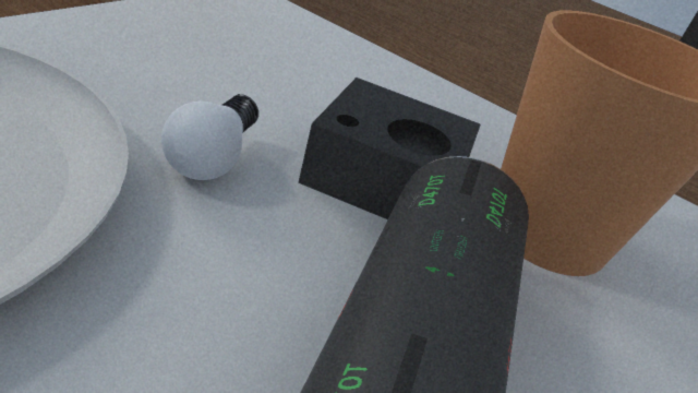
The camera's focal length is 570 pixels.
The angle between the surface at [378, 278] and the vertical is 43°.
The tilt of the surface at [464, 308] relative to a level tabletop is 12°.
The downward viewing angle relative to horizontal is 35°.
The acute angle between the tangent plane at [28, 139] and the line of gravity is 90°.
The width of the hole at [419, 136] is 0.03 m.
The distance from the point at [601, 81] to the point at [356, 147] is 0.10 m.
